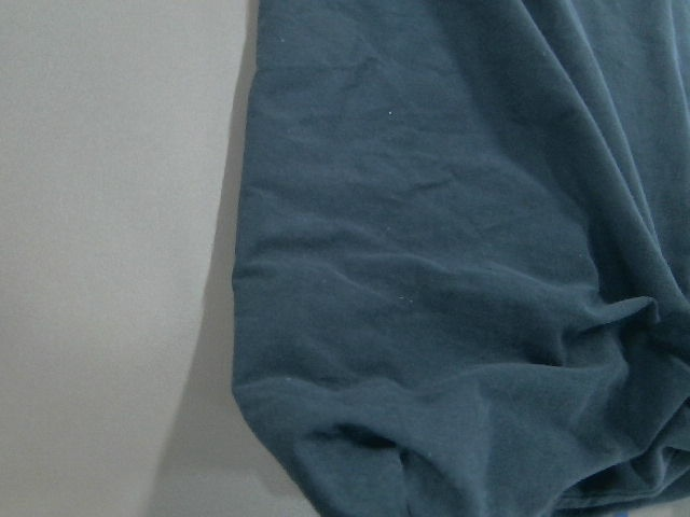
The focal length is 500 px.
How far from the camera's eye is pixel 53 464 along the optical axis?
6.58 inches

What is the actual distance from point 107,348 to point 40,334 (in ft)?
0.07

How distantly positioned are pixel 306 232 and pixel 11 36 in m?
0.13

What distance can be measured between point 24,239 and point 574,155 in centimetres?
25.2

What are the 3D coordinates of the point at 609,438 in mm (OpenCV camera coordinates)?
(120, 81, 227)

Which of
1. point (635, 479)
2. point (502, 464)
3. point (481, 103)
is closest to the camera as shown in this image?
point (502, 464)

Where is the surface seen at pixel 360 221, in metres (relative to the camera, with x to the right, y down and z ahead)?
(0.007, -0.018, 0.223)

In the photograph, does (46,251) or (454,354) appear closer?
(46,251)

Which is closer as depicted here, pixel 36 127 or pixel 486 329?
pixel 36 127

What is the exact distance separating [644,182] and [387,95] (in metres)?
0.17

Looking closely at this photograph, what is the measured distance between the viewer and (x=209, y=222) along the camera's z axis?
0.20 m

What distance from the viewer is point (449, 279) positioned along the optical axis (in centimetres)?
22.5

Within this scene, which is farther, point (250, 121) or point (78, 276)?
point (250, 121)

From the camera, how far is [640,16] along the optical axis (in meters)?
0.33

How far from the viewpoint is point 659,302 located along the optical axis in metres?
0.25

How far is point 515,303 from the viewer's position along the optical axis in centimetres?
22.5

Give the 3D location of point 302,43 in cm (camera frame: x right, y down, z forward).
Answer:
(-2.0, -10.1, 23.2)

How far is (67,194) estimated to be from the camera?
0.18m

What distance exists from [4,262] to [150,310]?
0.05 meters

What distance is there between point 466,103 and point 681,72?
18.3cm

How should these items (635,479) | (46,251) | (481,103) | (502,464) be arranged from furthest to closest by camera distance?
(481,103) → (635,479) → (502,464) → (46,251)

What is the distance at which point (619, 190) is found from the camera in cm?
25.5

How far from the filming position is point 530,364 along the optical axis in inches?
8.78
